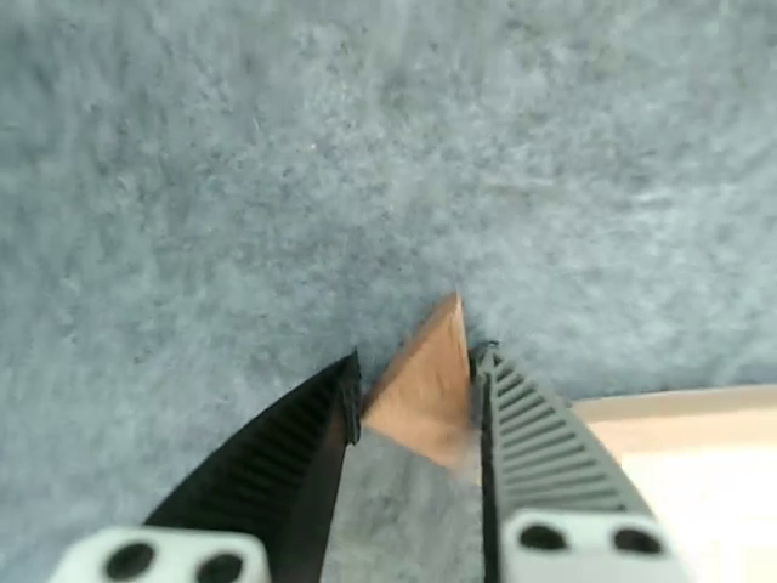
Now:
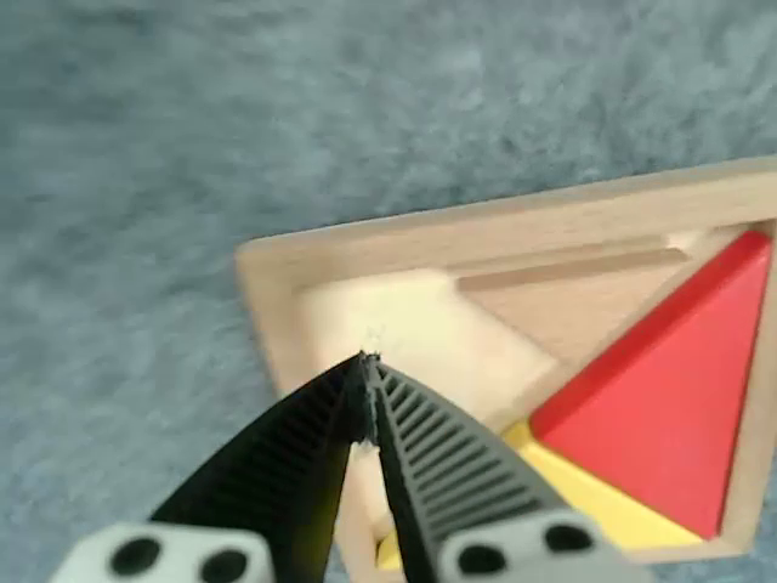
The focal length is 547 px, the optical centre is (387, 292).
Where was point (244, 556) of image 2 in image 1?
on the gripper
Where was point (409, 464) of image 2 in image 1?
on the gripper
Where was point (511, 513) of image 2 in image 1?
on the gripper
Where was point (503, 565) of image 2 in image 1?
on the gripper
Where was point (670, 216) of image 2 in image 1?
out of view
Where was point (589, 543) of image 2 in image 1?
on the gripper
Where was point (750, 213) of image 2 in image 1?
out of view
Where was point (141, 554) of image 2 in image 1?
on the gripper
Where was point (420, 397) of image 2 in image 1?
on the gripper
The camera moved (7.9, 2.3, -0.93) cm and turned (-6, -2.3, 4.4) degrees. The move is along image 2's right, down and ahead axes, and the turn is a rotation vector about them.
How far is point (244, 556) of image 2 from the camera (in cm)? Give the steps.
In image 1: it moves with the camera, so can't triangulate
Depth by eye: about 7.3 cm
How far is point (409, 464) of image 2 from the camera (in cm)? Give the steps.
In image 1: it moves with the camera, so can't triangulate
Depth by eye: about 9.3 cm
